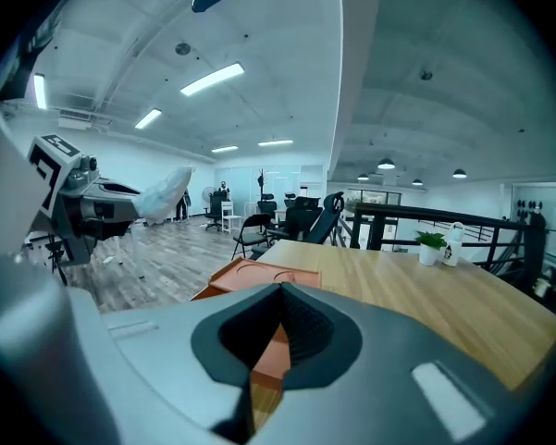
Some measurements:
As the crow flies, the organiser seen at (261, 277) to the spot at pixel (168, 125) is 6.2 meters.
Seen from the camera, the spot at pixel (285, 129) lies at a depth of 4.6 meters.
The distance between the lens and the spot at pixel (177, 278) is 1.5 meters.
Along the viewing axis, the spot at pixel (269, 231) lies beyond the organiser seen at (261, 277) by 1.2 meters.
